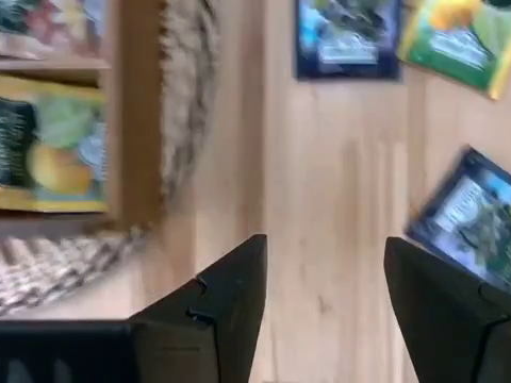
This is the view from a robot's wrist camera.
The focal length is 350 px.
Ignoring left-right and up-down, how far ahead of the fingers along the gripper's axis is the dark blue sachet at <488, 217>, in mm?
Around 93 millimeters forward.
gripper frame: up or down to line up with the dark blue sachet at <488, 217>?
Move down.
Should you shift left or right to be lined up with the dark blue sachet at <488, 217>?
For the dark blue sachet at <488, 217>, it's right.
